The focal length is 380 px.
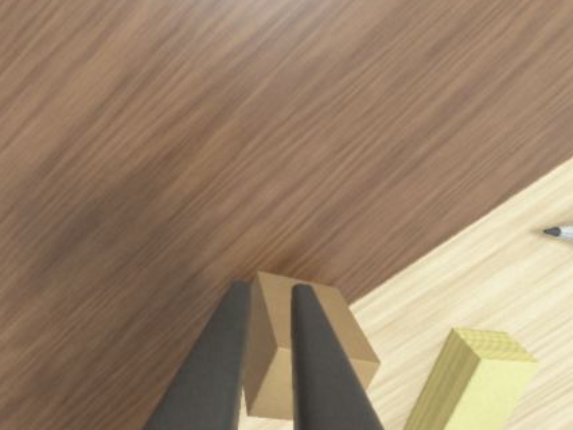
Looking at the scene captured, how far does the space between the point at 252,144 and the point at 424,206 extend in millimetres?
91

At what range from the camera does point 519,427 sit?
28.3cm

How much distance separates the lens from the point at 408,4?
5.87 inches

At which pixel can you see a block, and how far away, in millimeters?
(275, 344), 140 millimeters

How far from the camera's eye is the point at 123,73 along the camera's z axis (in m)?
0.137

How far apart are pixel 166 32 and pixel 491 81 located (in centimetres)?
13.9

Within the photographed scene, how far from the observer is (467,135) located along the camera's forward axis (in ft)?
0.586

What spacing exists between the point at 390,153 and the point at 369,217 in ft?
0.104

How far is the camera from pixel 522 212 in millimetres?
203

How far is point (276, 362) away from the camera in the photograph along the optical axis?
139 millimetres

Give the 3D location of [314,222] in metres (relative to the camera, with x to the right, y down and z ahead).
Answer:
(0.013, 0.003, 0.180)

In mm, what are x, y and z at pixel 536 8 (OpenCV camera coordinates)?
(105, -87, 161)

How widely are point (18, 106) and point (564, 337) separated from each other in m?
0.321

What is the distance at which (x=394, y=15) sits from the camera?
5.89 inches

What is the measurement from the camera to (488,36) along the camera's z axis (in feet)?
0.530
